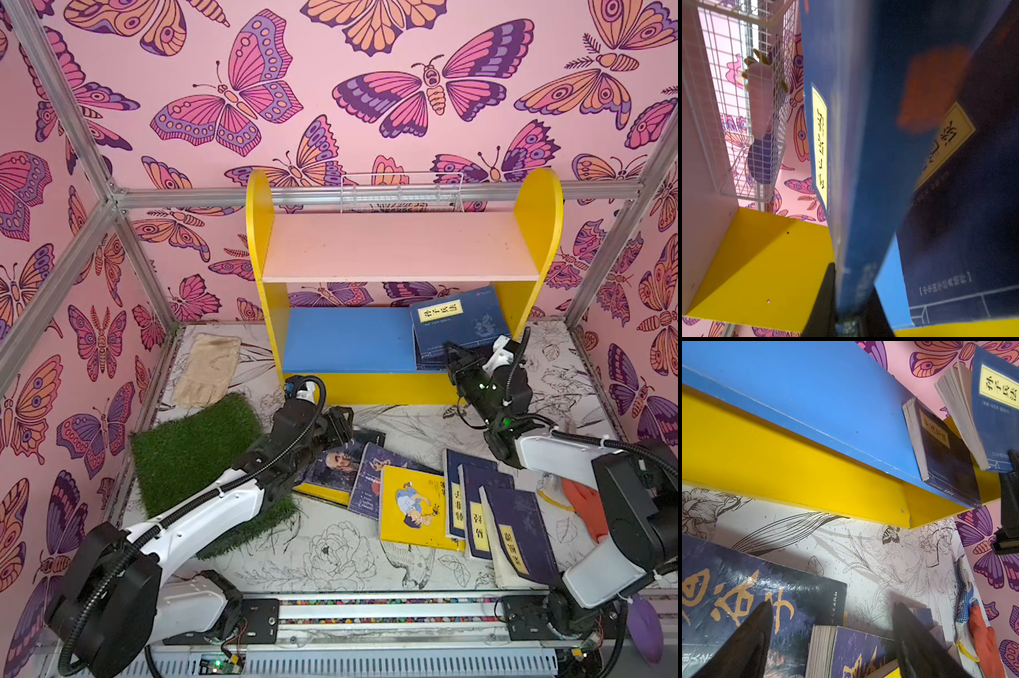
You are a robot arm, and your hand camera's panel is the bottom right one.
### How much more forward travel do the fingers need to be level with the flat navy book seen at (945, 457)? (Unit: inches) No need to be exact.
~9 in.

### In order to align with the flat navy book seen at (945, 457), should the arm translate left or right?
Right.

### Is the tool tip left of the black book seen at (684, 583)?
Nope.

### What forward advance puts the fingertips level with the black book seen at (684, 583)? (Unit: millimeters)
~41 mm.

